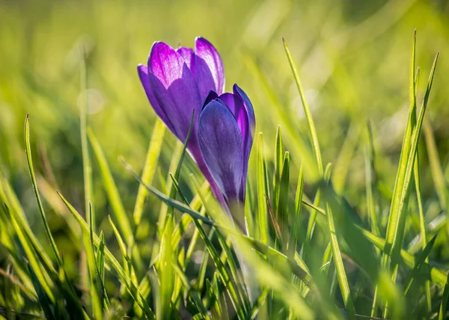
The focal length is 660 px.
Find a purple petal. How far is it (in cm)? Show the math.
Pixel: (243, 128)
Edges: (235, 95), (244, 198)
Size in pixels = sqrt((244 - 235)^2 + (198 - 95)^2) = 103 px
Real size ≈ 3.2 cm
Distance = focal length * real size / size in pixels = 660 * 3.2 / 103 = 20.5 cm
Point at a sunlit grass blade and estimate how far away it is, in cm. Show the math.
Pixel: (405, 184)
Edges: (385, 316), (436, 56)
Size in pixels = sqrt((436 - 385)^2 + (316 - 56)^2) = 265 px
Real size ≈ 8.1 cm
Distance = focal length * real size / size in pixels = 660 * 8.1 / 265 = 20.2 cm
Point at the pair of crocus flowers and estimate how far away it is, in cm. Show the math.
Pixel: (211, 109)
Edges: (162, 42), (244, 200)
Size in pixels = sqrt((244 - 162)^2 + (200 - 42)^2) = 178 px
Real size ≈ 5.6 cm
Distance = focal length * real size / size in pixels = 660 * 5.6 / 178 = 20.8 cm
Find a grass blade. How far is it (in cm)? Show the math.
Pixel: (37, 190)
Edges: (26, 115), (57, 265)
Size in pixels = sqrt((57 - 26)^2 + (265 - 115)^2) = 153 px
Real size ≈ 4.8 cm
Distance = focal length * real size / size in pixels = 660 * 4.8 / 153 = 20.7 cm
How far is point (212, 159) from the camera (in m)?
0.20
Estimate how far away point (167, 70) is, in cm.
20.5
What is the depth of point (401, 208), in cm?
19.9
